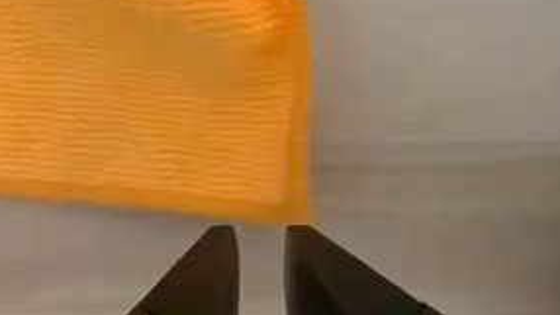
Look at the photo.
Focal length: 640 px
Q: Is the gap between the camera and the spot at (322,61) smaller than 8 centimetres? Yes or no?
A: no
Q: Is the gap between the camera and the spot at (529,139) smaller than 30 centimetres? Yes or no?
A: yes
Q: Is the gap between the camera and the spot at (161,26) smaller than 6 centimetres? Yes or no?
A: no
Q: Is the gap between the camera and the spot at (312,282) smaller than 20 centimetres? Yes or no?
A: yes
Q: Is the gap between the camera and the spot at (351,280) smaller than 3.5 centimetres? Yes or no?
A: no
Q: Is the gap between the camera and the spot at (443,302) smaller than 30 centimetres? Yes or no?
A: yes
